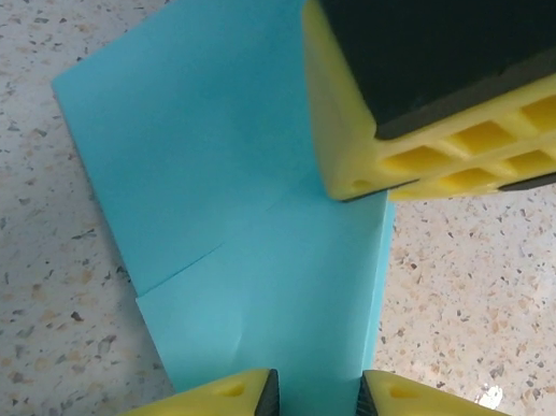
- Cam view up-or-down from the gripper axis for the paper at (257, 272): Up.
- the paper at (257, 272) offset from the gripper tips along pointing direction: 2.9 cm.
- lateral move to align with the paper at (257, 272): Left 1.6 cm.
